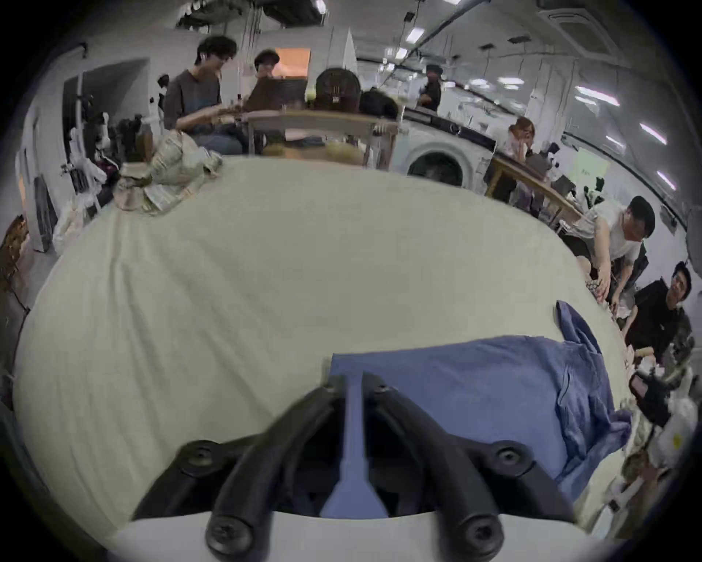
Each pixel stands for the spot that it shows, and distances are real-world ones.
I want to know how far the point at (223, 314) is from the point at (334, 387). 17.8 centimeters
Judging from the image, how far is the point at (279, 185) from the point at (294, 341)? 40.1 centimeters
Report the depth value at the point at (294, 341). 20.2 centimeters
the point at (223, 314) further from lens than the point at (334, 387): yes
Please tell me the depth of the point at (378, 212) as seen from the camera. 41.6 centimeters
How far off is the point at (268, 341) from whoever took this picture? 19.6 centimeters
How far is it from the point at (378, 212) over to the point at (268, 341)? 33.1 centimeters
